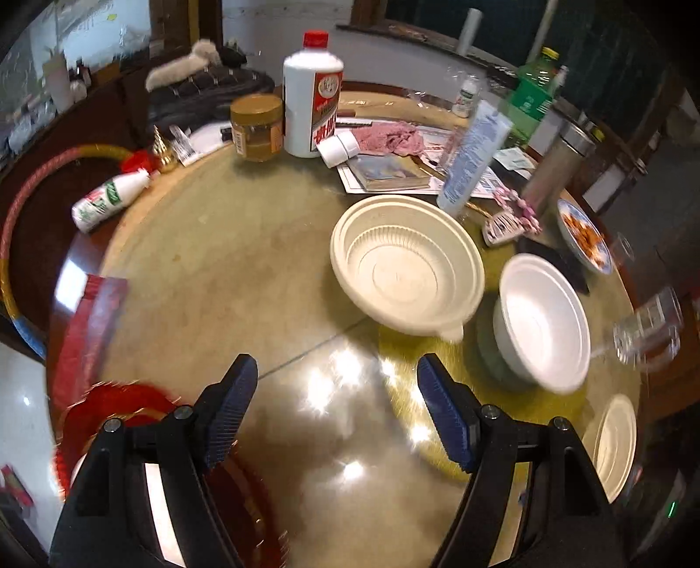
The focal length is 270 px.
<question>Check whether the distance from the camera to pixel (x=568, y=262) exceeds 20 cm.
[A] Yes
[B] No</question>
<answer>A</answer>
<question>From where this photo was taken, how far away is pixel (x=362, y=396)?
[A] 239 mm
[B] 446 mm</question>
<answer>A</answer>
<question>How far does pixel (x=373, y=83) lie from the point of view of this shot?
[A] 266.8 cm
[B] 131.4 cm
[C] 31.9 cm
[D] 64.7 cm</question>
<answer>D</answer>
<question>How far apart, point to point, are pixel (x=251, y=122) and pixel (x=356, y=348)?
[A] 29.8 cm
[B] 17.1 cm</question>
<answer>A</answer>
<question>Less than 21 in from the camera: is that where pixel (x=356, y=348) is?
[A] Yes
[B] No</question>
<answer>A</answer>
